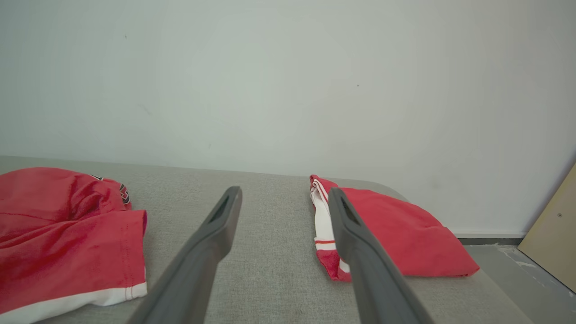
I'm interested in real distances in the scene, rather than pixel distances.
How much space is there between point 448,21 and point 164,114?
75.5 centimetres

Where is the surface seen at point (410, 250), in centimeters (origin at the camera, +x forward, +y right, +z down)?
(26.4, 15.1, 8.8)

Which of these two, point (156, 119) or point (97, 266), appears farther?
point (156, 119)

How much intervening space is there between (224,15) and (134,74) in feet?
0.84

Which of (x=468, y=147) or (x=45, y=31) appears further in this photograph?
(x=468, y=147)

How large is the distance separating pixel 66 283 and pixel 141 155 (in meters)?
0.51

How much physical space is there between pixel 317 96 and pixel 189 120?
1.123 feet

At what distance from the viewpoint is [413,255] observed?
0.26 meters

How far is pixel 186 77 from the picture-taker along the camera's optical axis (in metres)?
0.54

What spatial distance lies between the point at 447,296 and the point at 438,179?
59.1cm

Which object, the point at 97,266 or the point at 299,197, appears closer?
the point at 97,266

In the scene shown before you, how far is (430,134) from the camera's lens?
0.65 meters

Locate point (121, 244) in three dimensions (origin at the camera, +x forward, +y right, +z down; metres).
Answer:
(0.204, -0.152, 0.063)

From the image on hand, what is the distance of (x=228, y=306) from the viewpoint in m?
0.20

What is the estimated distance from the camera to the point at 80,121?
0.56 meters

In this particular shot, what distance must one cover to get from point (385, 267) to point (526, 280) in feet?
3.76

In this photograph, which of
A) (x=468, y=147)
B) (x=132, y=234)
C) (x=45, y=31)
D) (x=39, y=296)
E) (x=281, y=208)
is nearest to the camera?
(x=39, y=296)

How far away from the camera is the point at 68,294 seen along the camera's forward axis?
167 mm

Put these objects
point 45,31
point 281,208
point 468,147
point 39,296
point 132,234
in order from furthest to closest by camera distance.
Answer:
point 468,147 → point 45,31 → point 281,208 → point 132,234 → point 39,296

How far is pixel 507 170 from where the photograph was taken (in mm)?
727

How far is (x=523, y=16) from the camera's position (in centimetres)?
53.0

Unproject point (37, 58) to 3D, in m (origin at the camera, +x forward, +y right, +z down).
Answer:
(0.494, -0.587, -0.283)

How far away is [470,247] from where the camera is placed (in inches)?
34.81
